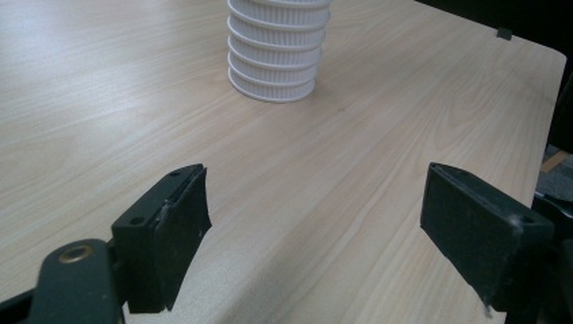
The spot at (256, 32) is 5 cm above the table.
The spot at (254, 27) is 6 cm above the table.
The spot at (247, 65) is 3 cm above the table.
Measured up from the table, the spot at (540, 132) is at 0 cm.
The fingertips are 6 cm off the table.
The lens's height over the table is 14 cm.
